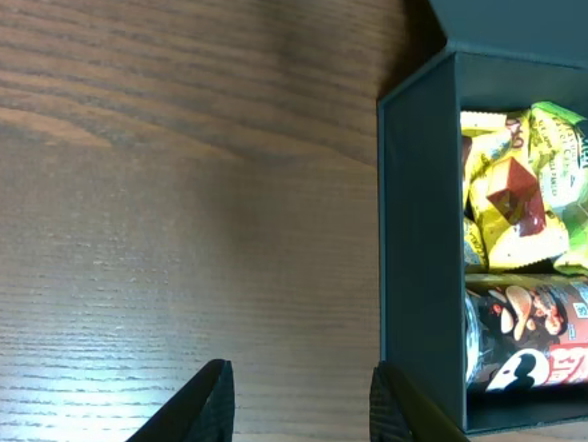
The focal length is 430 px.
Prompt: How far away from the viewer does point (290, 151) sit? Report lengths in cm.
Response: About 26.7 centimeters.

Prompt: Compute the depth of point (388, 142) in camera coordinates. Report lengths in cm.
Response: The camera is 27.0 centimeters from point (388, 142).

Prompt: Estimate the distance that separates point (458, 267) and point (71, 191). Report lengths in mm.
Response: Looks like 204 millimeters.

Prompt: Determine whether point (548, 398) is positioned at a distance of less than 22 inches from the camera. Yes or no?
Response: Yes

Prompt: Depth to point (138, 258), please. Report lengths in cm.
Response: That's 24.1 centimeters.

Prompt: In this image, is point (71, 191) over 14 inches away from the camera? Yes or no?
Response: No

